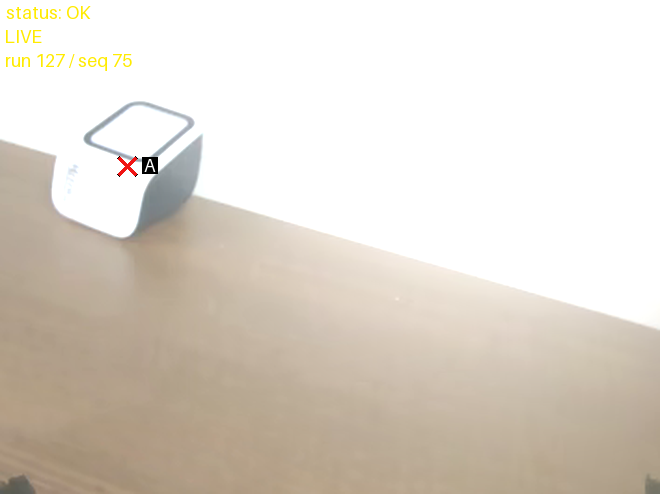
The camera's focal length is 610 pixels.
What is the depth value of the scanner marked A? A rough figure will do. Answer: Estimated at 20 in.
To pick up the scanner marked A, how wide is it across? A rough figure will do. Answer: Roughly 5 in.
